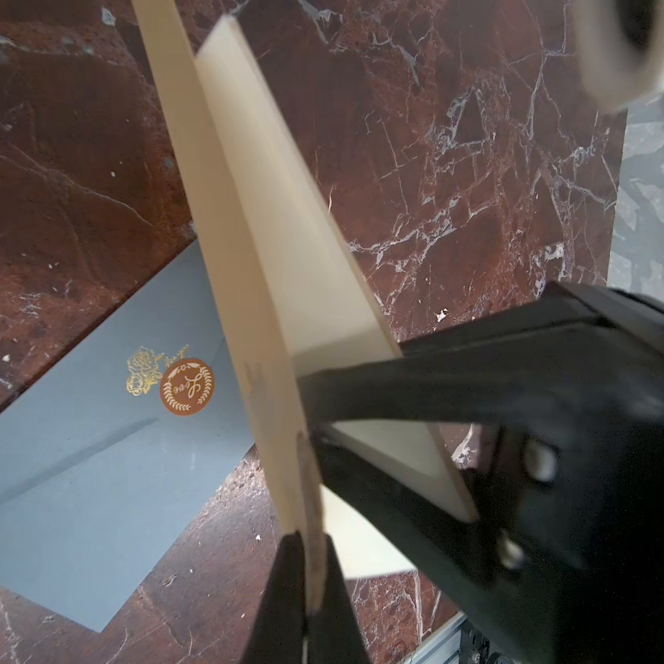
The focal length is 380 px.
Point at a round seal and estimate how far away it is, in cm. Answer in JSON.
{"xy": [187, 388], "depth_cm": 20.8}
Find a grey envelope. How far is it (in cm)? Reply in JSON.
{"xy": [58, 505], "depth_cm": 17.9}
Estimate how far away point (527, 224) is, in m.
0.410
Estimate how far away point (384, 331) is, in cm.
9.2
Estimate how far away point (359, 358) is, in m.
0.094
